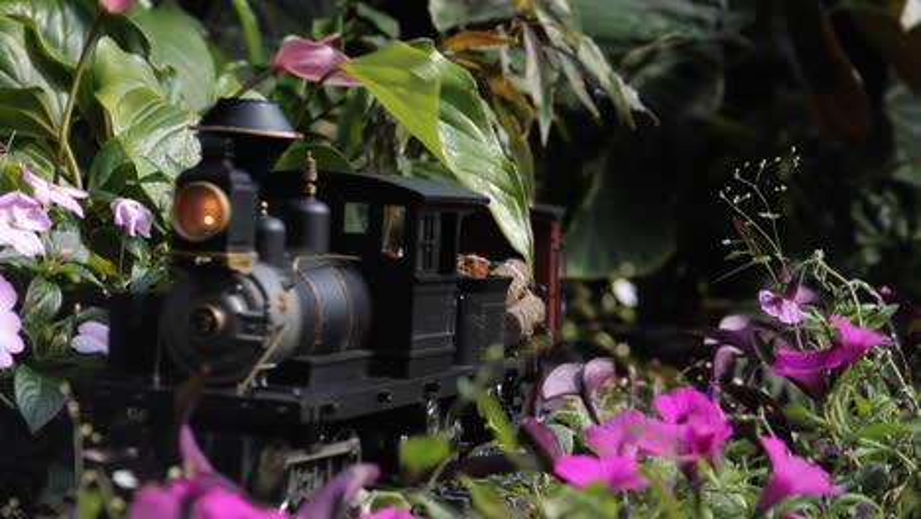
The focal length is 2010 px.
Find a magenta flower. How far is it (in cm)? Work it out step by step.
Pixel: (829, 354)
Opposite edges: (772, 370), (880, 335)
Size in pixels = √((880 − 772)² + (370 − 335)²) = 114 px
Real size ≈ 6.6 cm
Depth = focal length × real size ÷ size in pixels = 2010 × 6.6 ÷ 114 = 116.4 cm
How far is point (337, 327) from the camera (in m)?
1.27
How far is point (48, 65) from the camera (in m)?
1.76
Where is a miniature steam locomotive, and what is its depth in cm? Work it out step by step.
Pixel: (307, 311)
Opposite edges: (111, 354), (555, 252)
Size in pixels = √((555 − 111)² + (354 − 252)²) = 456 px
Real size ≈ 27.7 cm
Depth = focal length × real size ÷ size in pixels = 2010 × 27.7 ÷ 456 = 122.1 cm
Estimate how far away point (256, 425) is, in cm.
116.3
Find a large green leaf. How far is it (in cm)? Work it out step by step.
Pixel: (449, 126)
Opposite edges: (384, 48), (532, 250)
Size in pixels = √((532 − 384)² + (250 − 48)²) = 250 px
Real size ≈ 18.4 cm
Depth = focal length × real size ÷ size in pixels = 2010 × 18.4 ÷ 250 = 147.9 cm
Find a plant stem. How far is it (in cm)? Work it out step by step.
Pixel: (73, 103)
Opposite edges: (58, 181), (101, 10)
Size in pixels = √((101 − 58)² + (181 − 10)²) = 176 px
Real size ≈ 13.8 cm
Depth = focal length × real size ÷ size in pixels = 2010 × 13.8 ÷ 176 = 157.6 cm
